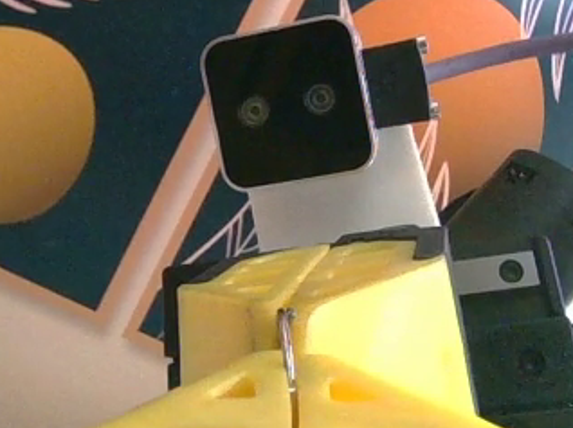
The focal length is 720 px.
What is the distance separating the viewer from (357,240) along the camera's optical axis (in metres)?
0.167

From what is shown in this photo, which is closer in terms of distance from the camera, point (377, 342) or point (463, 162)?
point (377, 342)

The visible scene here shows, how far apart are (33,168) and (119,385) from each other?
215 millimetres

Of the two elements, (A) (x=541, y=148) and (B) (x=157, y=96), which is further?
(A) (x=541, y=148)

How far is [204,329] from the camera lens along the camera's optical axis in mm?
121

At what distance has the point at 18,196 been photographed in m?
0.638

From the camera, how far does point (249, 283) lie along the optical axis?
0.422 ft

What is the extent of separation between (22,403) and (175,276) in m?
0.540

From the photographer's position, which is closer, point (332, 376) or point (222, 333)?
point (332, 376)

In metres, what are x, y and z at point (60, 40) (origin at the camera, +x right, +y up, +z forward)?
(-0.200, 0.154, 0.615)

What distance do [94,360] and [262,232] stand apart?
518 mm

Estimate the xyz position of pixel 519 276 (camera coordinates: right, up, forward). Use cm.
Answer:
(5.9, -1.5, 18.4)

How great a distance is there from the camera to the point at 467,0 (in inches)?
25.37

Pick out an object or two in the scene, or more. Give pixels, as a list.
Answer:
- keyring (287, 342)

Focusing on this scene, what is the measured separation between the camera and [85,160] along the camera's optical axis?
0.638 metres

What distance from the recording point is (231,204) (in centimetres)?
66.1

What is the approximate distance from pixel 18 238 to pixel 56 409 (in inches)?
6.29

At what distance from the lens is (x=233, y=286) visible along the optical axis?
0.415 ft
